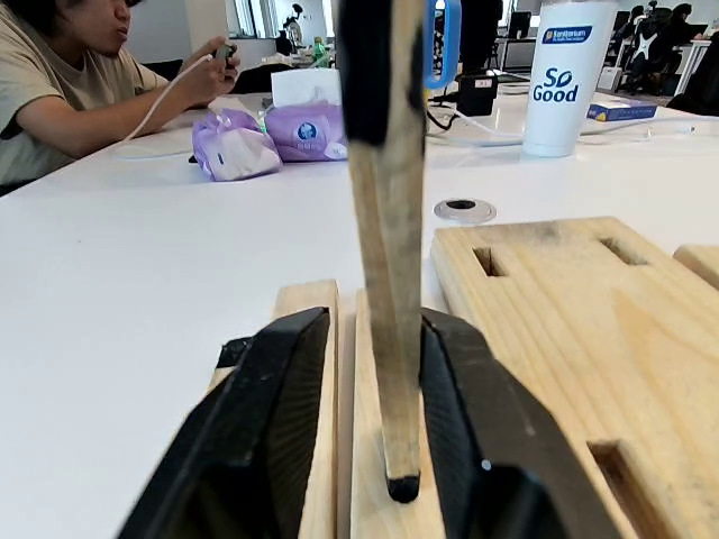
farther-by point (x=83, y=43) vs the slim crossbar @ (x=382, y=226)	692 millimetres.
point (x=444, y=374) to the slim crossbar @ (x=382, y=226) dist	32 millimetres.
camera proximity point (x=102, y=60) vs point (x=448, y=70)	Point (x=448, y=70).
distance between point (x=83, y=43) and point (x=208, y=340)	985 millimetres.
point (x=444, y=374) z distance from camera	68 millimetres.
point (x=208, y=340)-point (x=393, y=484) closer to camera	Point (x=393, y=484).
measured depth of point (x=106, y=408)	162 millimetres.
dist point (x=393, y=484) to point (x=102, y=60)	1192 millimetres.
